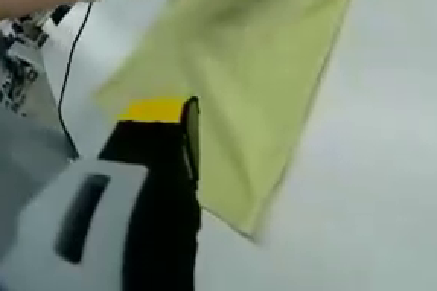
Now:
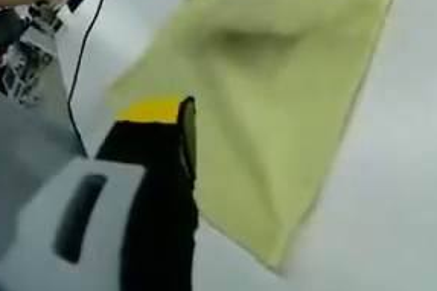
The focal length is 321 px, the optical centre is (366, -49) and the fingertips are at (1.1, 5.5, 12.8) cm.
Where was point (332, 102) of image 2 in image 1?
[298, 85]
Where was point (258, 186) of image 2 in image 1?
[236, 168]
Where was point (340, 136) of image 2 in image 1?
[306, 114]
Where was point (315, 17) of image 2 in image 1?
[283, 13]
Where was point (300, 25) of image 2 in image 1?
[270, 21]
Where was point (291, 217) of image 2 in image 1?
[264, 189]
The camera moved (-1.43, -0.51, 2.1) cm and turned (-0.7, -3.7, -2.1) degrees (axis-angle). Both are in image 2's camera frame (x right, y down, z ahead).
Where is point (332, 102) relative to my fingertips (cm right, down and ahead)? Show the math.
Same point in image 1: (298, 85)
Lens distortion: too large to triangulate
Estimated depth ≈ 17.2 cm
Right of the camera ≈ -2.0 cm
Down from the camera ≈ 8.9 cm
From the fingertips = (right, down, depth) - fingertips = (-2.0, 8.9, 17.2) - (1.1, 5.5, 12.8) = (-3.1, 3.4, 4.4) cm
Between the fingers? no
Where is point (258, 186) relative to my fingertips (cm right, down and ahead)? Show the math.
Same point in image 1: (236, 168)
Lens distortion: too large to triangulate
Estimated depth ≈ 13.4 cm
Right of the camera ≈ -5.9 cm
Down from the camera ≈ 12.9 cm
From the fingertips = (right, down, depth) - fingertips = (-5.9, 12.9, 13.4) - (1.1, 5.5, 12.8) = (-7.0, 7.4, 0.6) cm
Between the fingers? no
